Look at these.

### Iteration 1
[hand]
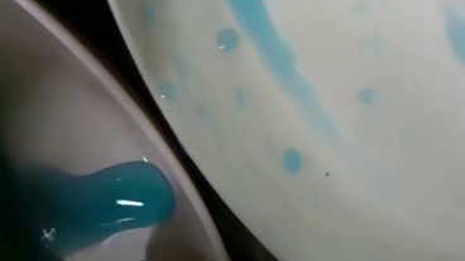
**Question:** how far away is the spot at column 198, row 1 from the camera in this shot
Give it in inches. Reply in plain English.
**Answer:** About 3.1 inches.

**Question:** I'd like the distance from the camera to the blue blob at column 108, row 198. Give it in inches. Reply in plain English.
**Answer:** It's roughly 3.8 inches from the lens.

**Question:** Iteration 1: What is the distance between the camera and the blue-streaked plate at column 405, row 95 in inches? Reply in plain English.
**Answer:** Maybe 3.2 inches.


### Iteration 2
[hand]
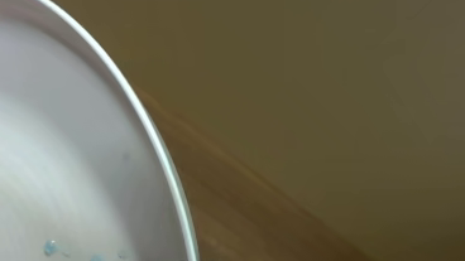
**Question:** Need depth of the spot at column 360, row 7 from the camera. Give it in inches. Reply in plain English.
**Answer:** 18.7 inches or so.

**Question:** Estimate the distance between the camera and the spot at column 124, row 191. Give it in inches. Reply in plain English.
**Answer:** Close to 4.6 inches.

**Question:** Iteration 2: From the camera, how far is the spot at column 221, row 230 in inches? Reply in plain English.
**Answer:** 20.6 inches from the camera.

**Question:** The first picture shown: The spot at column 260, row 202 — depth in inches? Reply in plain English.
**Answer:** Maybe 3.6 inches.


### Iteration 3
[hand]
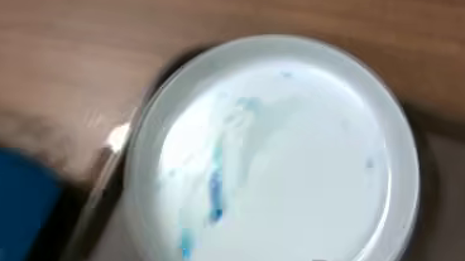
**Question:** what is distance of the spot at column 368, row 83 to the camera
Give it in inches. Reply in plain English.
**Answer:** Roughly 11.0 inches from the viewpoint.

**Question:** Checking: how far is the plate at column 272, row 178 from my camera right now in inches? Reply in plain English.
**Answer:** The depth is 11.4 inches.

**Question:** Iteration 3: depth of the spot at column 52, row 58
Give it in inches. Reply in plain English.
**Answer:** The camera is 14.4 inches from the spot at column 52, row 58.

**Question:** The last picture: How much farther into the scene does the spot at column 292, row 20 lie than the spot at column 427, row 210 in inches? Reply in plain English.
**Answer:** Just about 2.4 inches.

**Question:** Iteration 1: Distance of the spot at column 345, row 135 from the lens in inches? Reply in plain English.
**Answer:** It's roughly 3.4 inches from the lens.

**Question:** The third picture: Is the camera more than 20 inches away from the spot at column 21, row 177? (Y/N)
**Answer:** N

